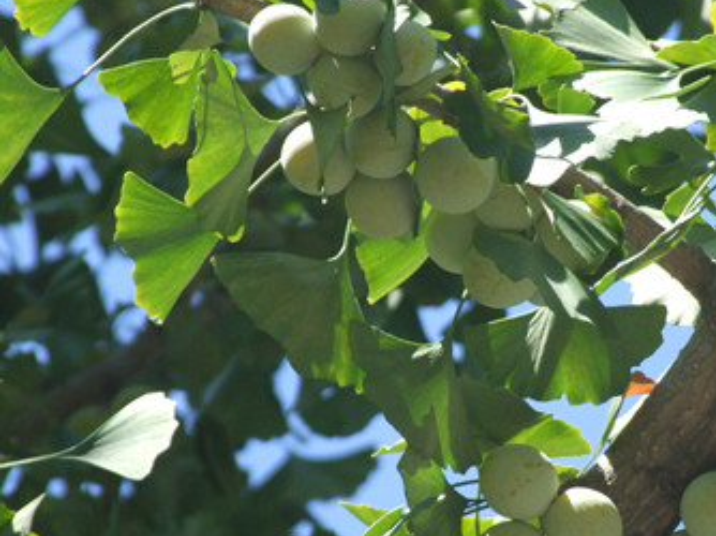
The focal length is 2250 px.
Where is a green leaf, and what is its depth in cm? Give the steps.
Position in the image: (567, 352)
Endpoints: (474, 356), (657, 346)
Size in pixels = √((657 − 474)² + (356 − 346)²) = 183 px
Actual size ≈ 6.0 cm
Distance = focal length × actual size / size in pixels = 2250 × 6.0 / 183 = 73.8 cm
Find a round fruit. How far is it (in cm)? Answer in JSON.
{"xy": [582, 526], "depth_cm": 70.7}
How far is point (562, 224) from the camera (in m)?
0.69
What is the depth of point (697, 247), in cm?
74.5
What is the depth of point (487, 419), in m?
0.72
